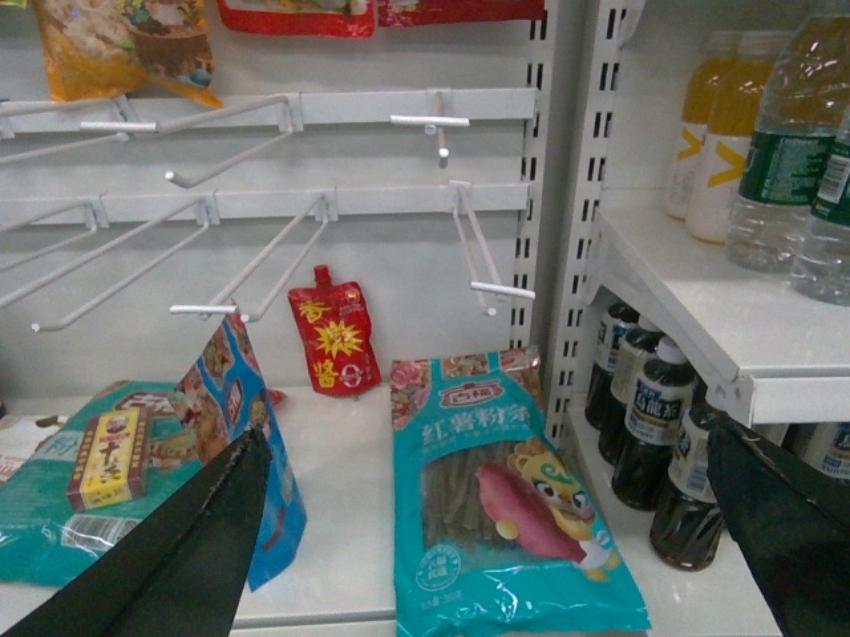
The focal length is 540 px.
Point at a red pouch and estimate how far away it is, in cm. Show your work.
Position in the image: (332, 315)
Edges: (317, 265), (352, 394)
Size in the image = sqrt((352 - 317)**2 + (394 - 265)**2) = 134 px
Actual size ~ 17.9 cm
Depth = focal length * actual size / size in the image = 540 * 17.9 / 134 = 72.1 cm
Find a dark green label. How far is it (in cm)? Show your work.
Position in the image: (786, 165)
Edges: (783, 203), (788, 135)
Size in the image = sqrt((788 - 783)**2 + (203 - 135)**2) = 68 px
Actual size ~ 5.2 cm
Depth = focal length * actual size / size in the image = 540 * 5.2 / 68 = 41.3 cm
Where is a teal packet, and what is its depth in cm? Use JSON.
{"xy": [506, 550], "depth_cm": 46.0}
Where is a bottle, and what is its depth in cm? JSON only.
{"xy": [806, 92], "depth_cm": 40.0}
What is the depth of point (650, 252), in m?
0.51
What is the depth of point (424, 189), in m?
0.60
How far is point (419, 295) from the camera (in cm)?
69.5
